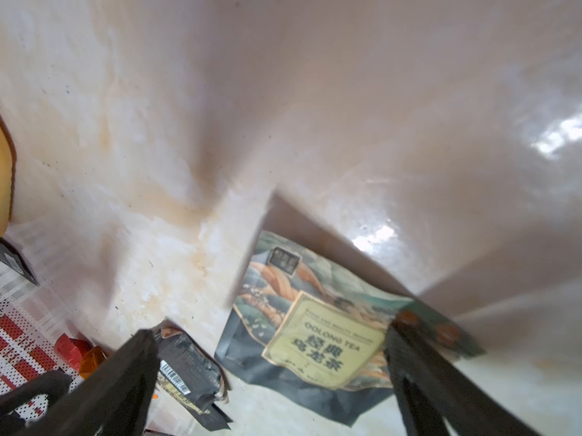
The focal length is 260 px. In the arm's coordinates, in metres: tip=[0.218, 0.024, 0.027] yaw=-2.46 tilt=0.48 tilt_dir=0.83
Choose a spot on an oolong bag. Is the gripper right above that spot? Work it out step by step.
Oolong bag: pixel (311, 334)
Spot straight below the gripper: (291, 309)
Gap right in the picture ≈ 0.010 m
Gap up in the picture ≈ -0.010 m
Picture right, in the arm's axes = (cos(yaw), sin(yaw)) = (cos(-2.46), sin(-2.46)) = (-0.777, -0.630)
Picture up, in the arm's axes = (-sin(yaw), cos(yaw)) = (0.630, -0.777)
Move = gap right * picture right + gap up * picture up = 0.010 * (-0.777, -0.630) + (-0.010) * (0.630, -0.777) = (-0.014, 0.001) m
New position = tip + move = (0.218, 0.024) + (-0.014, 0.001) = (0.204, 0.025) m
Length of the move = sqrt((-0.014)^2 + 0.001^2) = 0.014 m
Lined up (within 0.02 m)? 0.014 < 0.02, so yes
